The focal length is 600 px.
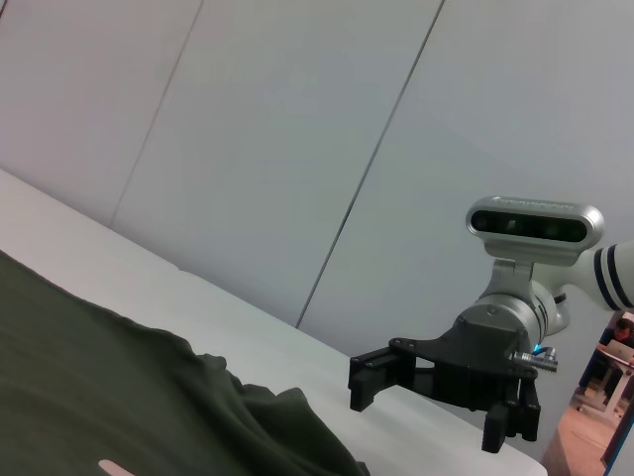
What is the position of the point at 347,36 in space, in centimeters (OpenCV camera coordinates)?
(5.6, -31.5, 92.8)

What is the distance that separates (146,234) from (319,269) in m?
0.31

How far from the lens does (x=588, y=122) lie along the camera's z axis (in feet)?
2.68

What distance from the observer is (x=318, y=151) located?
93.1cm

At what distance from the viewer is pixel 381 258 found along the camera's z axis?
35.04 inches

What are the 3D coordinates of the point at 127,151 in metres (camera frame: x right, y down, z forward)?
(-0.312, -0.155, 1.035)

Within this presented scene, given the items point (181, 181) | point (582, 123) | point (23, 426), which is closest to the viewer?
point (23, 426)

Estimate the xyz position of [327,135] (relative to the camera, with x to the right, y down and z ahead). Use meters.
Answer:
(0.026, -0.164, 0.928)

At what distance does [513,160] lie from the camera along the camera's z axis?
84.2 cm

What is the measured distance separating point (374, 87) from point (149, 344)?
21.72 inches

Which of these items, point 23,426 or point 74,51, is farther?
point 74,51

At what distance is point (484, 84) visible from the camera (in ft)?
2.83

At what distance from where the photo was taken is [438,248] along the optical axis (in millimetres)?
866

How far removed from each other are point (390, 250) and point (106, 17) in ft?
2.10

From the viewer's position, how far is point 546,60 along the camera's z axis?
0.84 meters

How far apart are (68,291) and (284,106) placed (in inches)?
18.78

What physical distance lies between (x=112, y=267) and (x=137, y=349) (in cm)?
28.3

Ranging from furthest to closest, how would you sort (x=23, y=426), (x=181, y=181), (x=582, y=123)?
(x=181, y=181) > (x=582, y=123) > (x=23, y=426)

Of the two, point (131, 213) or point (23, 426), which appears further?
point (131, 213)

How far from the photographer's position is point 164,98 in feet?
3.34

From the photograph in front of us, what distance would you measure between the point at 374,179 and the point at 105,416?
59.6cm

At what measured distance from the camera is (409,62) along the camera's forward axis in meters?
0.90

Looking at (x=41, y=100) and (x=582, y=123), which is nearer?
(x=582, y=123)
